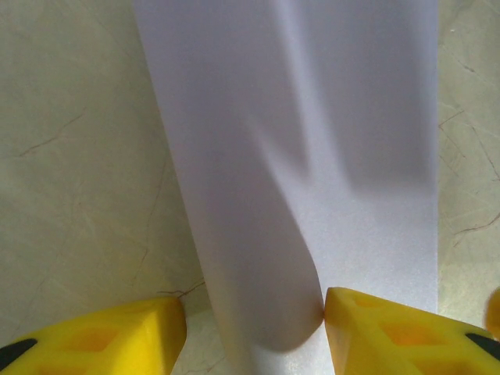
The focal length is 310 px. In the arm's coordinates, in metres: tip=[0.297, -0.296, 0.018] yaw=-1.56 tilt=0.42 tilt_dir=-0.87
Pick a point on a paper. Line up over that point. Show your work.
Paper: at (298, 105)
Spot straight below the gripper: (248, 304)
Offset right in the image ≈ 0.014 m
Offset up in the image ≈ 0.059 m
Image right, in the arm's axes = (cos(yaw), sin(yaw)) = (cos(-1.56), sin(-1.56)) = (0.011, -1.000)
Image up, in the arm's axes = (-sin(yaw), cos(yaw)) = (1.000, 0.011)
Move = offset right × image right + offset up × image up = 0.014 × (0.011, -1.000) + 0.059 × (1.000, 0.011) = (0.059, -0.013) m
New position = tip + move = (0.297, -0.296) + (0.059, -0.013) = (0.356, -0.309) m
Distance to move = √(0.059² + (-0.013)²) = 0.060 m
Already lined up (within 0.02 m)? 0.060 ≥ 0.02, so no
